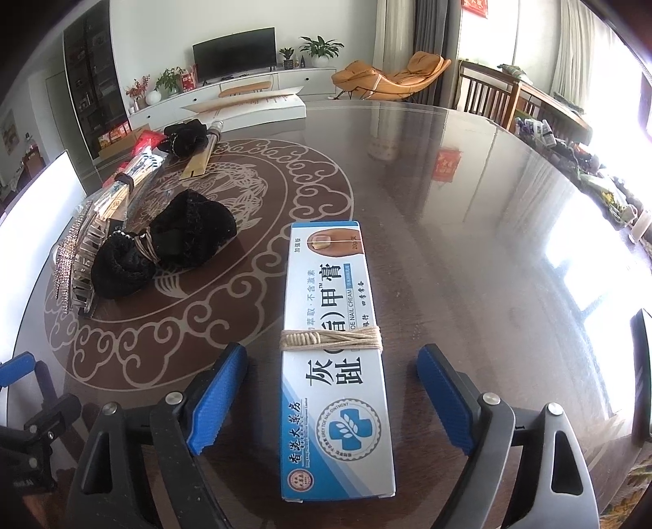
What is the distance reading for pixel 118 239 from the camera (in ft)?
0.394

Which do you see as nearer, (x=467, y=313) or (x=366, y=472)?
(x=366, y=472)

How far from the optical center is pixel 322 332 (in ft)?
0.336

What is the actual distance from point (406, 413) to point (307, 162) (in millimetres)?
243

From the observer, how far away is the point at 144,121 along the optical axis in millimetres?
1857

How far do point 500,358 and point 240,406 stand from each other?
0.144m

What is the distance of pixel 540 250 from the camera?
0.563 feet

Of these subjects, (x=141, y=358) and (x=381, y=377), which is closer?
(x=381, y=377)

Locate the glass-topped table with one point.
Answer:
[448,212]

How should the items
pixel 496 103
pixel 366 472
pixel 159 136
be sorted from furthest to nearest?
pixel 496 103 → pixel 159 136 → pixel 366 472

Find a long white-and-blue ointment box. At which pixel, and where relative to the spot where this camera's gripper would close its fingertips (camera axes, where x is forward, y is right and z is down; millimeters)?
(330, 285), offset (-11, -1, -34)

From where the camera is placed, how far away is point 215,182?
22.6 centimetres

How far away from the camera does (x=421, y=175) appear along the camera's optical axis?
232 mm

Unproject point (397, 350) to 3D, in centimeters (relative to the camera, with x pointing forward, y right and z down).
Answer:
(12.4, 3.5, 3.7)

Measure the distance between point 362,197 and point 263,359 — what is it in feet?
0.496

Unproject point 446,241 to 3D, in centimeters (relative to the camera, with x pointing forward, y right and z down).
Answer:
(17.3, 8.8, -2.9)

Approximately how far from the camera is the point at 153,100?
68.51 inches

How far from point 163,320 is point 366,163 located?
0.233 meters

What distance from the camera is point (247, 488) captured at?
0.080 m
